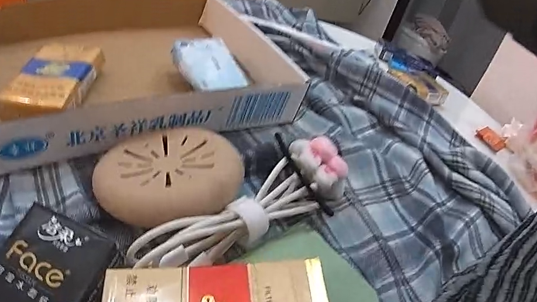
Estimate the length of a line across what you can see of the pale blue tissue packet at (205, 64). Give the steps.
Physical size ≈ 4.7 cm
Opposite edges: (176, 66), (237, 62)
Apparent size = √((237 - 176)² + (66 - 62)²) = 61 px
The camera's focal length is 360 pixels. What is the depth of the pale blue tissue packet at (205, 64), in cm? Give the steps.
Distance = focal length × physical size / apparent size = 360 × 4.7 / 61 = 27.7 cm
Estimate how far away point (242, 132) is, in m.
0.263
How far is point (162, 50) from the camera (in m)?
0.316
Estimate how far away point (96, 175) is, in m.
0.183
